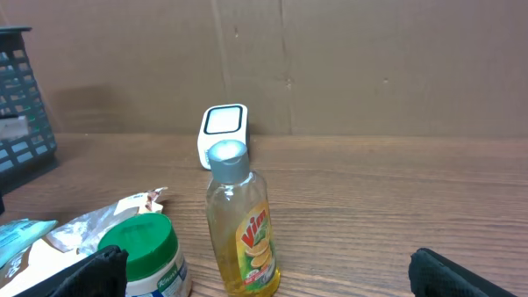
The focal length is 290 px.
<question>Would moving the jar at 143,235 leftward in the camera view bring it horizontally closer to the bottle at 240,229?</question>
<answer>no</answer>
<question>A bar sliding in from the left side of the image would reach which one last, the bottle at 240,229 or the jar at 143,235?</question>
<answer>the bottle</answer>
